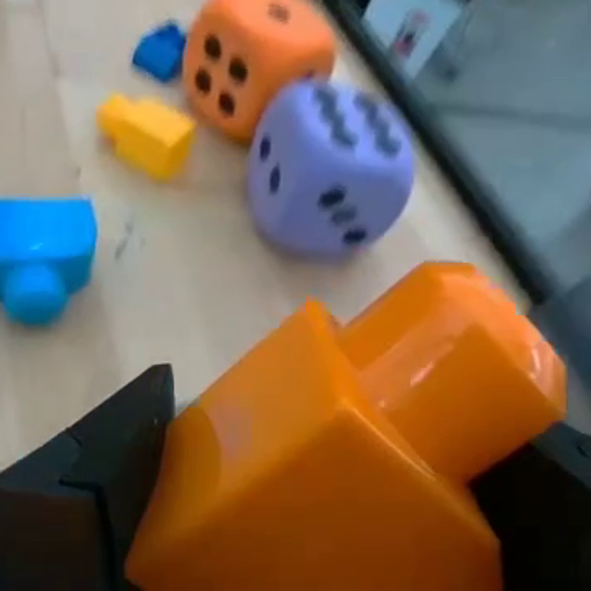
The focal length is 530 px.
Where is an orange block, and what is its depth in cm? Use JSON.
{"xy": [360, 444], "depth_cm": 6.3}
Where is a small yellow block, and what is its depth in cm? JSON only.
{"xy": [145, 133], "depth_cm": 31.5}
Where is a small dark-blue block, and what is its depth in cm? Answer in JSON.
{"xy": [158, 48], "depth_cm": 38.8}
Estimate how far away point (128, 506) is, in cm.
7.5
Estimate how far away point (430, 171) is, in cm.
44.7
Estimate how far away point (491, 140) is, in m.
2.415
